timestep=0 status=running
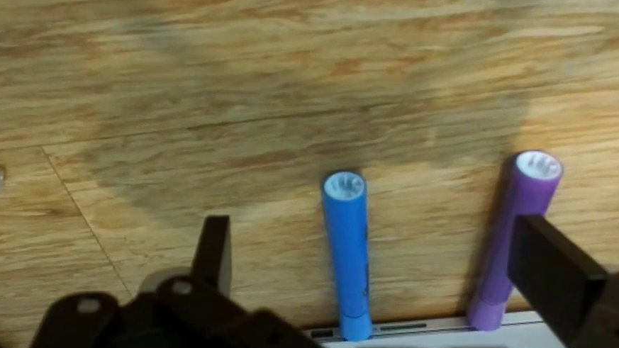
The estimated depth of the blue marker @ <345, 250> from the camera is 230 mm.
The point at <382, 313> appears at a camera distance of 300 mm.
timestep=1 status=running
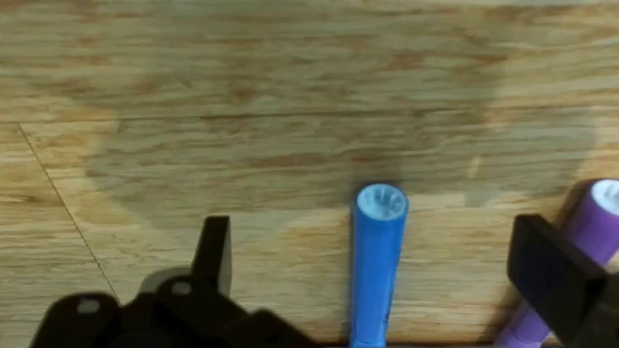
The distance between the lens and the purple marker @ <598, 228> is 180 mm.
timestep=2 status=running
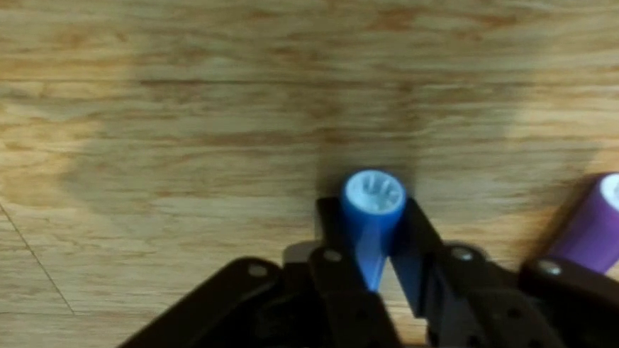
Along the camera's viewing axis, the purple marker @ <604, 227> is 155 mm out.
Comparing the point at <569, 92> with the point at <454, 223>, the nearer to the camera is the point at <569, 92>.
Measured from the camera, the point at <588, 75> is 132 mm away.
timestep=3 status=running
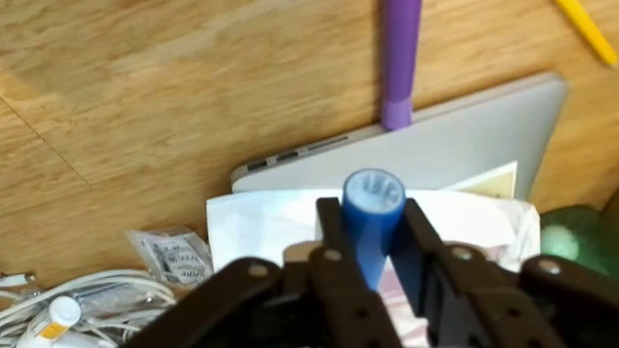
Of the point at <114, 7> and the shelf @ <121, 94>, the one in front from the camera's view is the point at <114, 7>.
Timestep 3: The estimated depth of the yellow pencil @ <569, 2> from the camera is 276 mm.
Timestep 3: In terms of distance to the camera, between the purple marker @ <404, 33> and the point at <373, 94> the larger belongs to the point at <373, 94>.
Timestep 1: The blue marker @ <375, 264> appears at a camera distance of 195 mm.
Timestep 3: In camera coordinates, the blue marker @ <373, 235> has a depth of 155 mm.
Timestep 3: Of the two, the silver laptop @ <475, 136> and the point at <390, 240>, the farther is the silver laptop @ <475, 136>.
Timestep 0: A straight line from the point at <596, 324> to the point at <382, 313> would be 210 mm long.
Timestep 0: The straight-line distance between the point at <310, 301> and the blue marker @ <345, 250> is 71 mm.
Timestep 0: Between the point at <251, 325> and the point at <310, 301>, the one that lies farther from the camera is the point at <310, 301>.
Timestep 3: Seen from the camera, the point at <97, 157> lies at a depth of 293 mm.
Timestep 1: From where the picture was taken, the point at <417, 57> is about 149 mm away.
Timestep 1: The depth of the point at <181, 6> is 137 mm.
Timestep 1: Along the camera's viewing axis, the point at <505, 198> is 191 mm out.
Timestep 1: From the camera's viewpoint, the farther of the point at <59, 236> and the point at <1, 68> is the point at <59, 236>.
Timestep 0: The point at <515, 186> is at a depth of 216 mm.
